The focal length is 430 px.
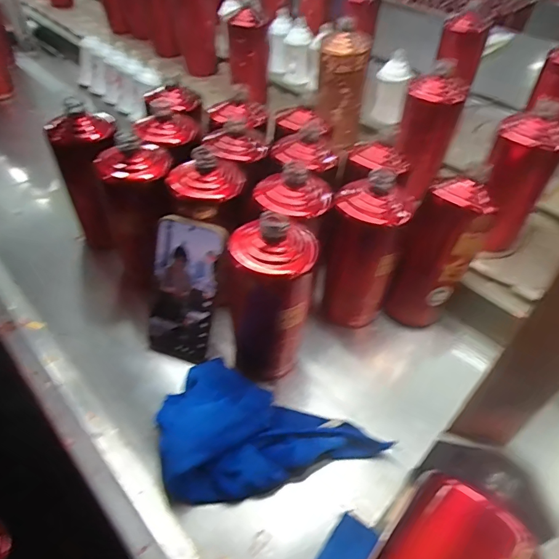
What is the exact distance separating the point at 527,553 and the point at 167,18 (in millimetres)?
1041

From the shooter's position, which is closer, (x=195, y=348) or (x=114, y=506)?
(x=114, y=506)

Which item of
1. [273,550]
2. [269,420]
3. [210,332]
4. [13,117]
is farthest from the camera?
[13,117]

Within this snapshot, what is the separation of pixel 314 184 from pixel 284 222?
8.8 centimetres

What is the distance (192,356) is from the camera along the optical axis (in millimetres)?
488

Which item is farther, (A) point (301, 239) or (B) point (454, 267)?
(B) point (454, 267)

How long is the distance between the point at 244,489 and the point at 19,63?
35.66 inches

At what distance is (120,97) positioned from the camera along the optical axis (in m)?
0.821

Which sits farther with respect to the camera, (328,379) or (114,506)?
(328,379)

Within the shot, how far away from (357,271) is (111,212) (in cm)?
29.1

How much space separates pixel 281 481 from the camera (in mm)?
404

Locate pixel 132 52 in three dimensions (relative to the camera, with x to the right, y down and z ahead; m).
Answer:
(-0.269, -0.416, 0.791)

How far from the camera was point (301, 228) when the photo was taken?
15.56 inches

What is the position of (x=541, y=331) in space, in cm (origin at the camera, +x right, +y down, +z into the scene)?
(14.8, 2.9, 24.4)

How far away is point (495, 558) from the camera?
0.848 ft

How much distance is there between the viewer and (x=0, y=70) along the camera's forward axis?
784 millimetres

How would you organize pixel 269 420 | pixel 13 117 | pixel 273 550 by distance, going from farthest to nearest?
pixel 13 117
pixel 269 420
pixel 273 550

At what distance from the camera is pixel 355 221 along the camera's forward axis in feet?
1.461

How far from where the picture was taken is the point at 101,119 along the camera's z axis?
0.517 metres

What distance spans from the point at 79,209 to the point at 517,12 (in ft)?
6.335

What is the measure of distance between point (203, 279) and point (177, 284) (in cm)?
2.9

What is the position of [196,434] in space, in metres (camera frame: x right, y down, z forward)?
(-0.075, 0.140, 0.388)

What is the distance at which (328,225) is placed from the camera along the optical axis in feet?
1.477
